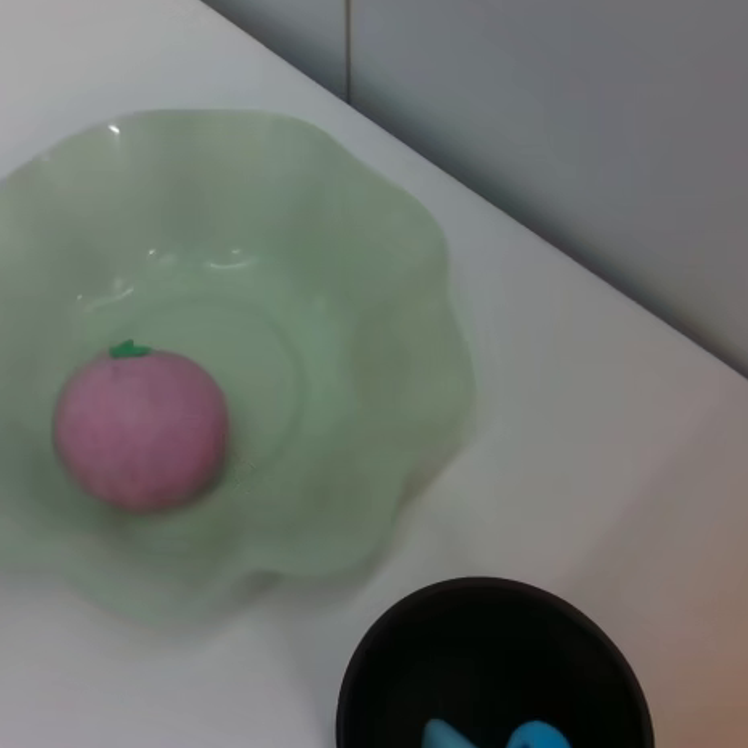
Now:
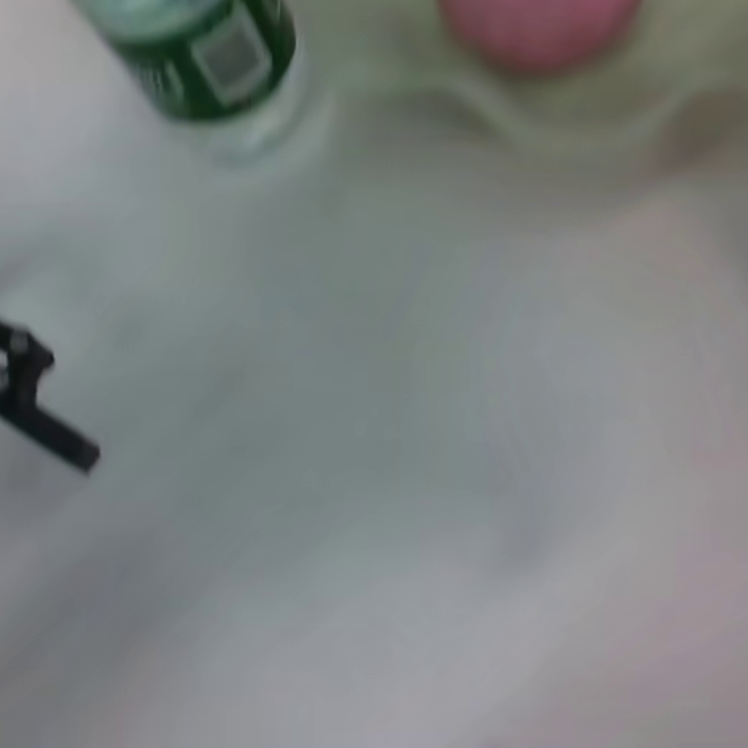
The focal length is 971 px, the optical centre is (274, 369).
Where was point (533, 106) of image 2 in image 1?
[143, 531]
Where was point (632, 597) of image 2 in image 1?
out of view
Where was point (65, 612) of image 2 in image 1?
out of view
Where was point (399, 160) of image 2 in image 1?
[29, 577]
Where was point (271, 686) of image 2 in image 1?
out of view
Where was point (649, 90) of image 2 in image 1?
[233, 521]
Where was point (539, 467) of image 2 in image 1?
out of view
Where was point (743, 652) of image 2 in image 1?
out of view
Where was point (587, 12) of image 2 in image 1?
[169, 478]
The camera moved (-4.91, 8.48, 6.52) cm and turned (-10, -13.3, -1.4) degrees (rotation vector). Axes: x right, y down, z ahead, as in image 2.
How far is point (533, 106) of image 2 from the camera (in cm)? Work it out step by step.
Same point in image 1: (143, 531)
Lens distortion: small
Corrected for the turn = (143, 531) rotated by (10, 13.3, 1.4) degrees = (368, 359)
Shift in y = 359 - 106 = 253 px
Pixels from centre = 359 - 369 = -10 px
Depth = (focal length * move down - pixels from centre * move ahead) / shift = (971 * 8.48 - (-10) * 6.52) / 253 = (8234.08 - (-65.2)) / 253 = 8299.28 / 253 = 32.8 cm
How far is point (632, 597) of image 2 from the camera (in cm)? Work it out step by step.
Same point in image 1: out of view, so can't triangulate
Depth by eye: about 28.1 cm
